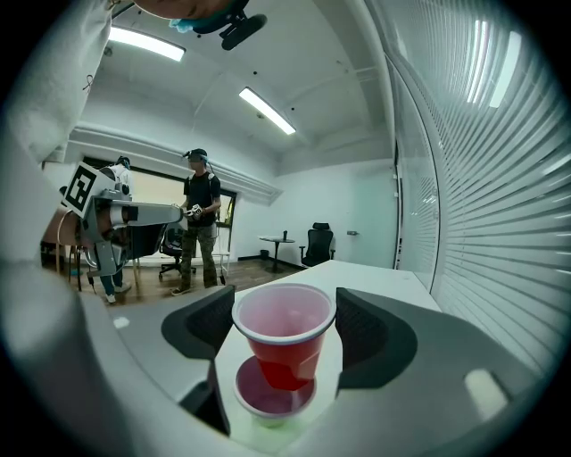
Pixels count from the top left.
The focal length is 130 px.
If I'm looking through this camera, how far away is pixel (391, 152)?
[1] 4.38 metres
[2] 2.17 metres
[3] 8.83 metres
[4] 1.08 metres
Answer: [2]
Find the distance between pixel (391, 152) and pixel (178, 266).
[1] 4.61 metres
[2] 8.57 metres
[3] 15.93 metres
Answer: [1]
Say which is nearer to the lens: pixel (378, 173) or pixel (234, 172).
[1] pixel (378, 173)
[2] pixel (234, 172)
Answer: [1]
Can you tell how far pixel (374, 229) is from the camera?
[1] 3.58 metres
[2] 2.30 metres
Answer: [2]
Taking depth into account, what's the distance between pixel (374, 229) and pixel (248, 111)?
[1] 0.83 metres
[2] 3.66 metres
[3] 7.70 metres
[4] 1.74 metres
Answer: [2]
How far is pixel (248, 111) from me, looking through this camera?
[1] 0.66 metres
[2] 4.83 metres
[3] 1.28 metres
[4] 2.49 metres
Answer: [4]
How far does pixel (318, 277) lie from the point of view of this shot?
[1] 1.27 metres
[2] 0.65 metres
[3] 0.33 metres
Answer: [2]
